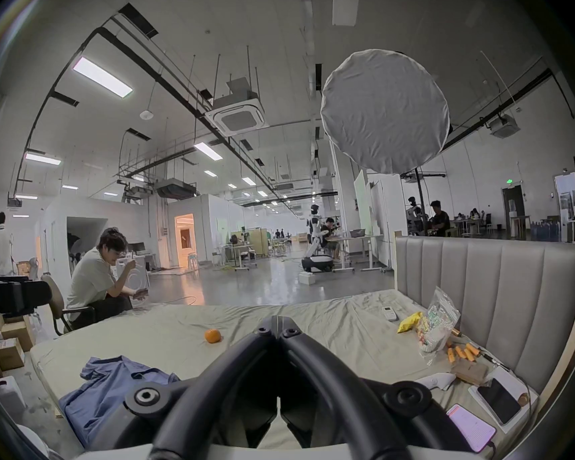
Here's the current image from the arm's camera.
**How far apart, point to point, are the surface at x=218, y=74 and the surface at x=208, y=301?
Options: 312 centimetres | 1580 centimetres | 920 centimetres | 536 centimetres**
536 centimetres

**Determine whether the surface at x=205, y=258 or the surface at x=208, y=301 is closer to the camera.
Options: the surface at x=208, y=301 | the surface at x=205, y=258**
the surface at x=208, y=301

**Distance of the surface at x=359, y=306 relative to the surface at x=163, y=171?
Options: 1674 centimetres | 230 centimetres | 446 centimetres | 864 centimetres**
864 centimetres

